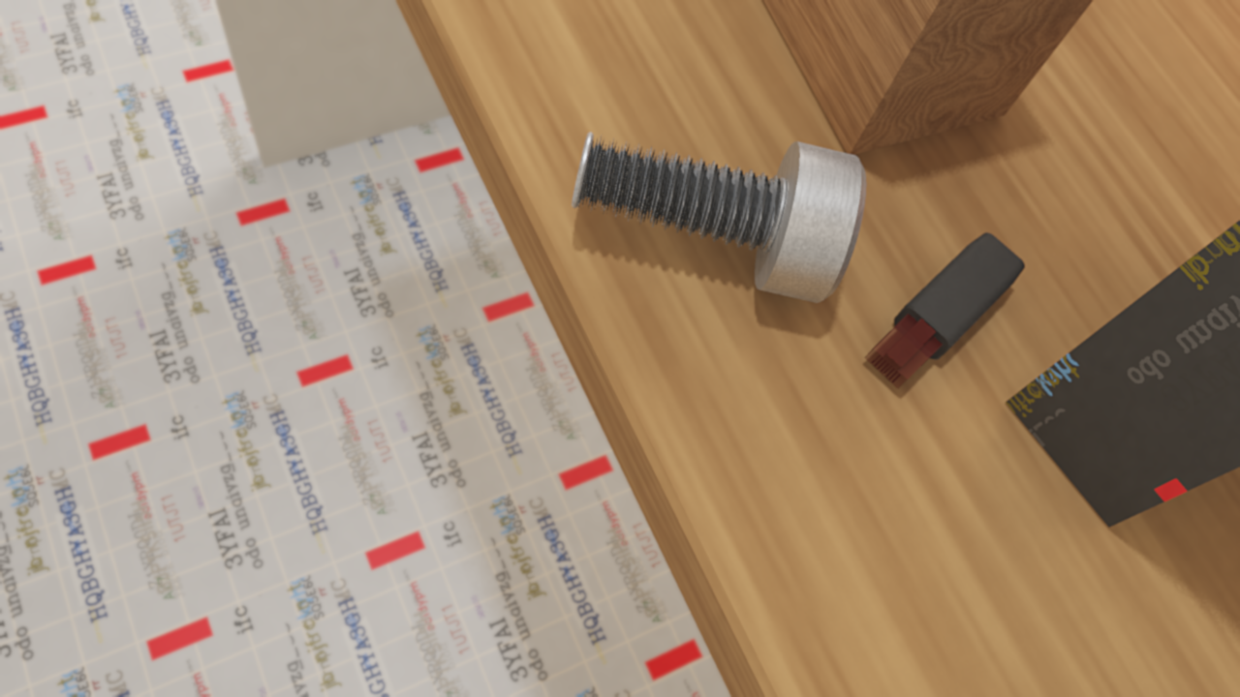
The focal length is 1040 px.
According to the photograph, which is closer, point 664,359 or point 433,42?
point 664,359

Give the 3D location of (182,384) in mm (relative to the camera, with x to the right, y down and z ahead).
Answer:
(-459, 38, 1091)

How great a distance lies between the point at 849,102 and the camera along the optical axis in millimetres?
288

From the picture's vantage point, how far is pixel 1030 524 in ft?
0.844

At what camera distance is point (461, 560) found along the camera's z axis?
105.6 centimetres

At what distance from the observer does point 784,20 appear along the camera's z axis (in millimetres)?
308

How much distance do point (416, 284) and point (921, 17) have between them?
97.9cm

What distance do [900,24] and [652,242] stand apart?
82 mm

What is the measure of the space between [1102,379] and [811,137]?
107mm

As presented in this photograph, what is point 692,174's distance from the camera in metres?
0.255

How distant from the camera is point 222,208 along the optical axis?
1.184 metres

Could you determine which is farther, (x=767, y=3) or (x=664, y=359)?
(x=767, y=3)

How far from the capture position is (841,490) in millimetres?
254

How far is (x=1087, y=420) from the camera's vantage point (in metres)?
0.248

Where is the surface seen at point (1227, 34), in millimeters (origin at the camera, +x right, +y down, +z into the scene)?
(200, -103, 342)

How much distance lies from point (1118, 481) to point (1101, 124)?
12.5 centimetres

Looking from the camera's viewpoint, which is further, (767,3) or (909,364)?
(767,3)
